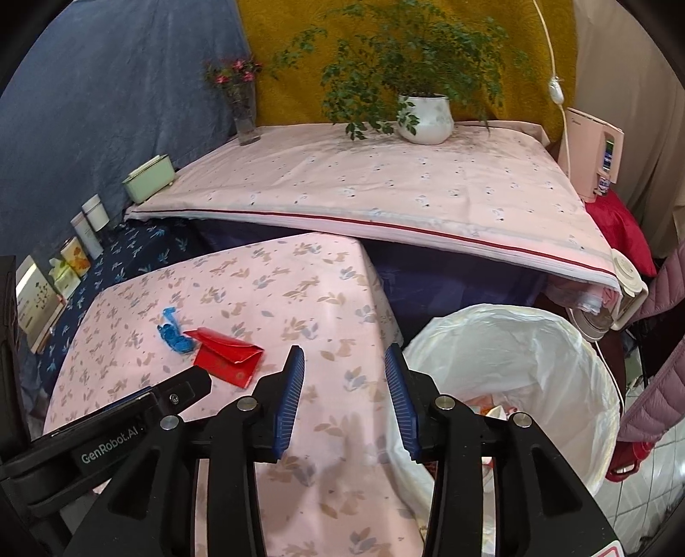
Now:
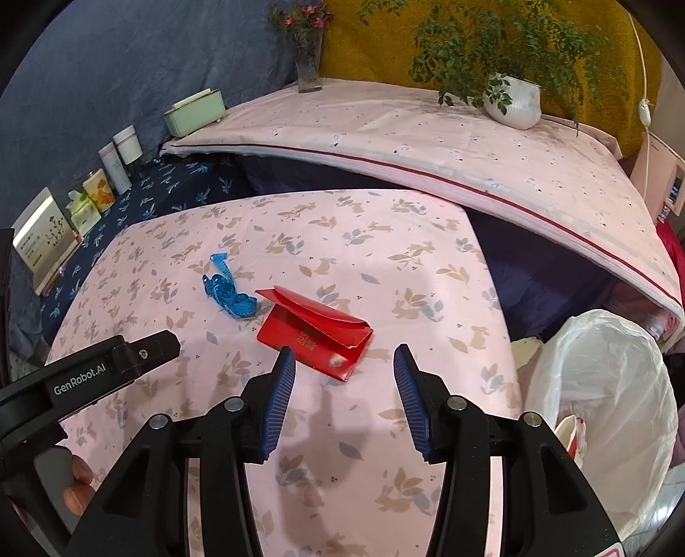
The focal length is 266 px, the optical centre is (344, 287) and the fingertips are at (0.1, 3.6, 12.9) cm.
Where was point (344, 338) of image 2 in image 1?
[238, 359]
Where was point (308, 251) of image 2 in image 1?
[228, 299]
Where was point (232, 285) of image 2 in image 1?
[175, 330]
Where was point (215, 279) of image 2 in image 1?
[166, 327]
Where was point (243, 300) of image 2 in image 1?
[181, 339]
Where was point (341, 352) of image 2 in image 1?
[242, 369]
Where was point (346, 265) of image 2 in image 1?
[252, 306]
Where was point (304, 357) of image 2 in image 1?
[221, 375]
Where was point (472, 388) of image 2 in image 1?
[336, 388]
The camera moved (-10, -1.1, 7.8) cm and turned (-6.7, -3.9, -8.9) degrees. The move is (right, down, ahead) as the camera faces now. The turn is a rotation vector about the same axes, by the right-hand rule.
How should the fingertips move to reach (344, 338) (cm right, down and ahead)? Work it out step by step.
Match in image 1: (238, 359)
Lens distortion: too large to triangulate
Estimated depth ≈ 18.5 cm
Right of the camera = (x − centre x) × depth ÷ focal length = (344 − 344) × 18.5 ÷ 266 = 0.0 cm
Down from the camera = (y − centre y) × depth ÷ focal length = (338 − 287) × 18.5 ÷ 266 = 3.5 cm
From the fingertips = (right, down, depth) − fingertips = (0.0, 3.5, 18.5) − (0.1, 3.6, 12.9) = (-0.1, -0.1, 5.6) cm
Is that point where the fingertips would close? no
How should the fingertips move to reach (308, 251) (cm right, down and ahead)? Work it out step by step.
Match in image 1: (228, 299)
Lens distortion: too large to triangulate
Estimated depth ≈ 28.6 cm
Right of the camera = (x − centre x) × depth ÷ focal length = (308 − 344) × 28.6 ÷ 266 = -3.9 cm
Down from the camera = (y − centre y) × depth ÷ focal length = (251 − 287) × 28.6 ÷ 266 = -3.9 cm
From the fingertips = (right, down, depth) − fingertips = (-3.9, -3.9, 28.6) − (0.1, 3.6, 12.9) = (-4.0, -7.5, 15.7) cm
Is that point where the fingertips would close? no
